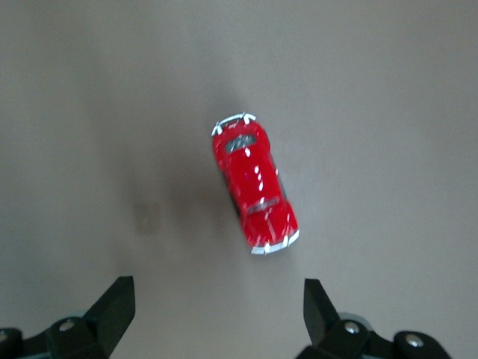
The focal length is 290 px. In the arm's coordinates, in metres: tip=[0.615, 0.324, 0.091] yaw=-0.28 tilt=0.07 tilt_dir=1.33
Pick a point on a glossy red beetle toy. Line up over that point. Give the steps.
Glossy red beetle toy: at (241, 146)
Spot straight below the gripper: (228, 243)
Offset right in the image ≈ 0.013 m
Offset up in the image ≈ 0.083 m
Image right, in the arm's axes = (cos(yaw), sin(yaw)) = (cos(-0.28), sin(-0.28)) = (0.961, -0.276)
Image up, in the arm's axes = (-sin(yaw), cos(yaw)) = (0.276, 0.961)
Move = offset right × image right + offset up × image up = 0.013 × (0.961, -0.276) + 0.083 × (0.276, 0.961) = (0.035, 0.076) m
New position = tip + move = (0.615, 0.324) + (0.035, 0.076) = (0.650, 0.400) m
Distance to move = √(0.035² + 0.076²) = 0.084 m
Lined up to begin with (within 0.02 m)? 0.084 ≥ 0.02, so no
